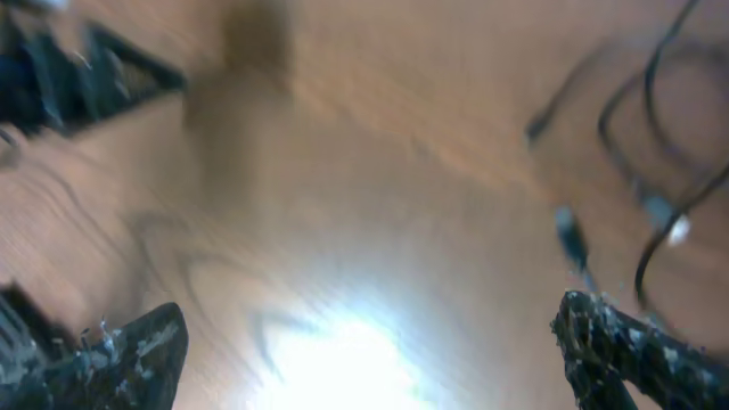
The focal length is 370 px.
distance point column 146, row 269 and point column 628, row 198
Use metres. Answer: about 0.478 meters
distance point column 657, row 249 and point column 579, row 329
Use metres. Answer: about 0.256 meters
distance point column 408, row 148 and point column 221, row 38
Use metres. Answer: about 0.280 meters
